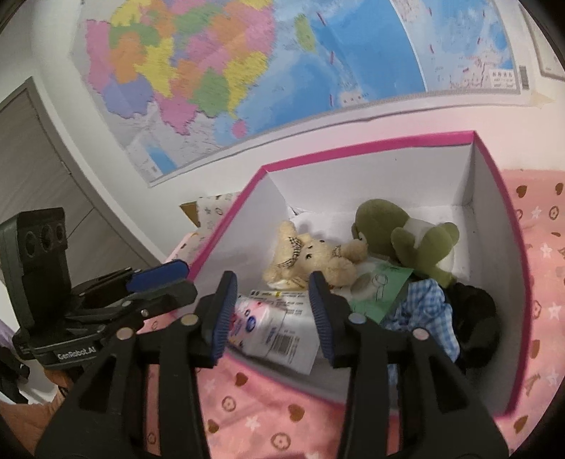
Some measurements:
(1) Find the real distance, not the image one, between the pink-rimmed box seen at (x=364, y=148) and the beige bear seen at (x=309, y=255).
Solution: About 135 mm.
(2) What's the depth of the beige bear seen at (x=309, y=255) in this frame?
Solution: About 221 mm.
(3) Depth of the spot at (x=452, y=172) from the viewer?
Solution: About 191 mm.
(4) How much is the distance from the spot at (x=340, y=231) to the wall map seen at (x=280, y=61)?
Solution: About 237 mm.
(5) What's the range from the camera to the pink-rimmed box seen at (x=364, y=148)?
Solution: About 227 mm.
